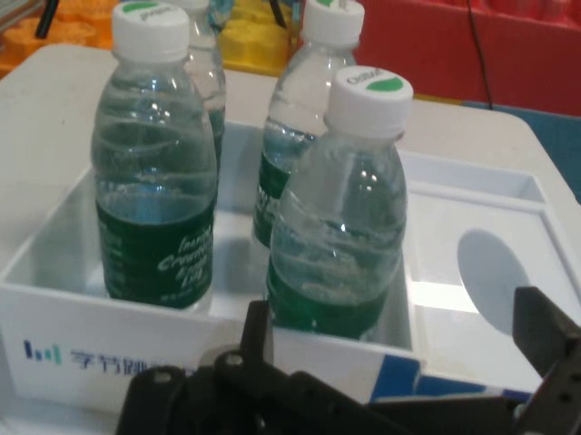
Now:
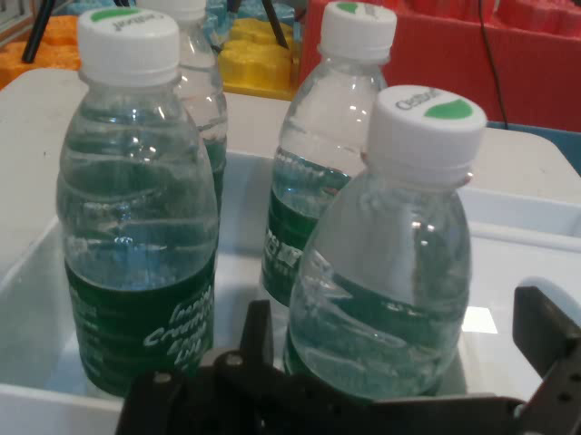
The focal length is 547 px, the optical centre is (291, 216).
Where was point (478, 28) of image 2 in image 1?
[466, 13]
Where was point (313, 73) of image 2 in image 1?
[296, 55]
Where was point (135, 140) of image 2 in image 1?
[154, 105]
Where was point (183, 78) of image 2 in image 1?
[191, 56]
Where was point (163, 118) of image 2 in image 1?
[175, 88]
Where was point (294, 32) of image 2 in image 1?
[293, 12]
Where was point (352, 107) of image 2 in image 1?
[328, 83]
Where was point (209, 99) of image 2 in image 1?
[210, 74]
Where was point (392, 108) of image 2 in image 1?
[344, 82]
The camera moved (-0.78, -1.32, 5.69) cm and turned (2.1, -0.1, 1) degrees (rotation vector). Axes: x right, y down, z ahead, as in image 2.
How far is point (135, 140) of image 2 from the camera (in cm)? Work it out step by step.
In image 1: (154, 105)
Lens distortion: small
Without the rotation = (154, 105) rotated by (-2.1, 0.1, -1) degrees = (154, 128)
Shift in x = 154 - 135 = 19 px
Pixels from centre = 154 - 291 = -137 px
Depth = (focal length × move right - pixels from centre × move ahead) / shift = (547 × (-0.78) - (-137) × 5.69) / 19 = (-426.66 - (-779.53)) / 19 = 352.87 / 19 = 18.6 cm
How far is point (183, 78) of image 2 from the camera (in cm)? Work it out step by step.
In image 1: (191, 56)
Lens distortion: small
Without the rotation = (191, 56) rotated by (-2.1, 0.1, -1) degrees = (190, 79)
Shift in x = 190 - 183 = 7 px, too small to triangulate
Depth ≈ 25.5 cm
